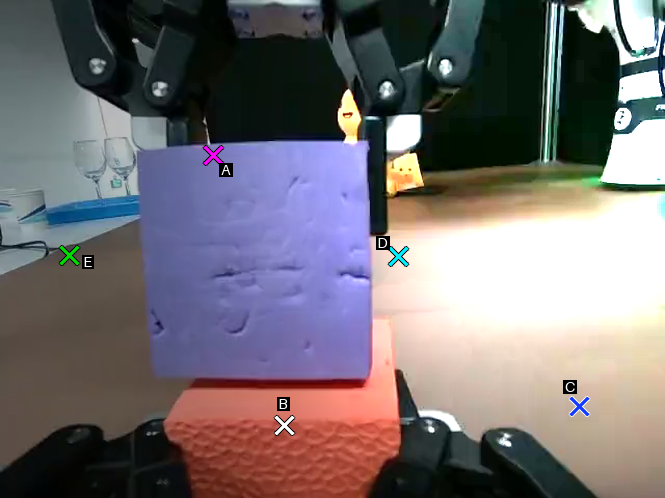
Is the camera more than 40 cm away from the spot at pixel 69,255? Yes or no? yes
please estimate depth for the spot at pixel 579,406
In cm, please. The spot at pixel 579,406 is at a depth of 18.1 cm.
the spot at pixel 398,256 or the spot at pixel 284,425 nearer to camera For the spot at pixel 398,256 versus the spot at pixel 284,425, closer to the camera is the spot at pixel 284,425.
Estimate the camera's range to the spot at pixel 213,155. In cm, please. The spot at pixel 213,155 sits 9.0 cm from the camera.
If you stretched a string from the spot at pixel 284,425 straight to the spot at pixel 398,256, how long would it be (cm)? Between the spot at pixel 284,425 and the spot at pixel 398,256, the distance is 34.9 cm.
